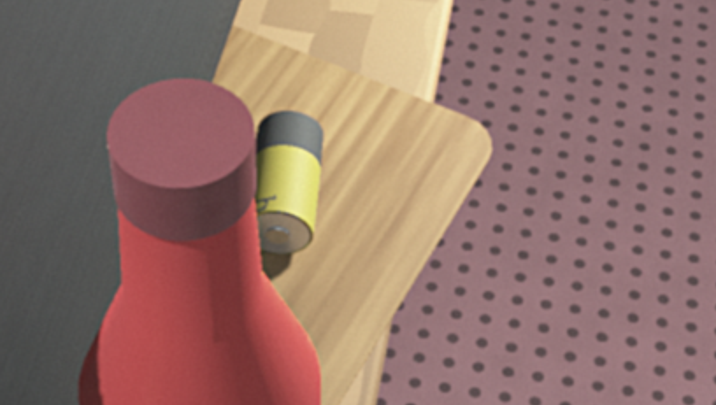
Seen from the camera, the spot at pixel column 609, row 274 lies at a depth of 1483 mm.
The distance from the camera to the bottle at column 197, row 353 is 360 mm.
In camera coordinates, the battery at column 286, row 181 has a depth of 588 mm.
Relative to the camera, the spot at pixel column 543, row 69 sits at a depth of 1649 mm.
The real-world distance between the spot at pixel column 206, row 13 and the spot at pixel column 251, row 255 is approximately 284 mm.
